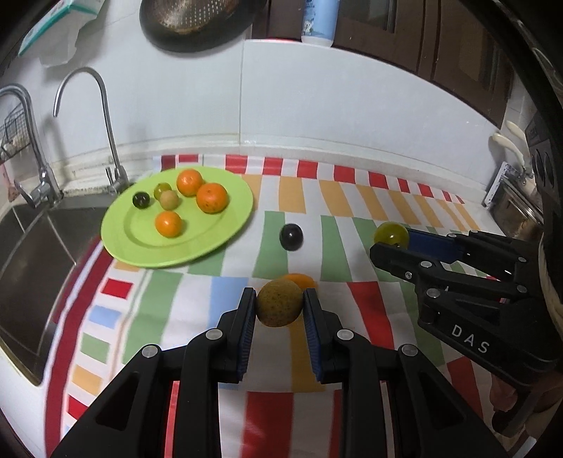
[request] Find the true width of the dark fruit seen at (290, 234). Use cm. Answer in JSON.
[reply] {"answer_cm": 2.6}
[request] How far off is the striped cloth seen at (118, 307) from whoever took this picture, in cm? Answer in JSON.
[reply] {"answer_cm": 16.6}
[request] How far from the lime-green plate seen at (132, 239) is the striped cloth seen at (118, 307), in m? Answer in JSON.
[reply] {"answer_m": 0.092}
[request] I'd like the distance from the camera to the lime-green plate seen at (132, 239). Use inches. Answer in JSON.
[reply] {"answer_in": 8.8}
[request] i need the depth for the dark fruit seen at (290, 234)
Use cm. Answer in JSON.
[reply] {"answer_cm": 23.4}
